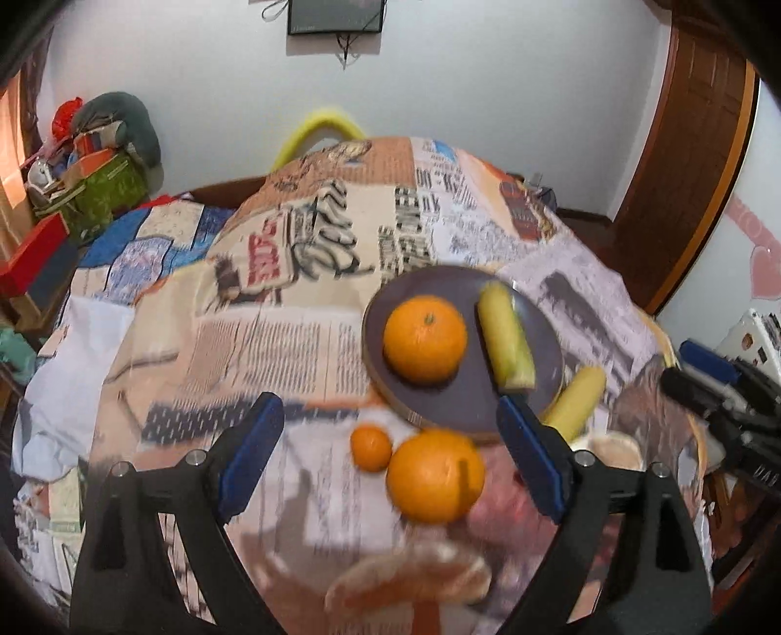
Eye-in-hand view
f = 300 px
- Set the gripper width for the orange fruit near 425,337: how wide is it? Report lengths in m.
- 0.064 m, roughly.
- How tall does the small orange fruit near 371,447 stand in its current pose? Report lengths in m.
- I'd say 0.024 m.
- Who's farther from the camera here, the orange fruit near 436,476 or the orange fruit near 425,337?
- I think the orange fruit near 425,337.
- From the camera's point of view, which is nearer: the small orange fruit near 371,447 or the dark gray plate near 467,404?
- The closer one is the small orange fruit.
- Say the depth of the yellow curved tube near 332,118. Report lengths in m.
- Approximately 1.143 m.
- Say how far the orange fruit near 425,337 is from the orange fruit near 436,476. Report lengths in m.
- Looks like 0.098 m.
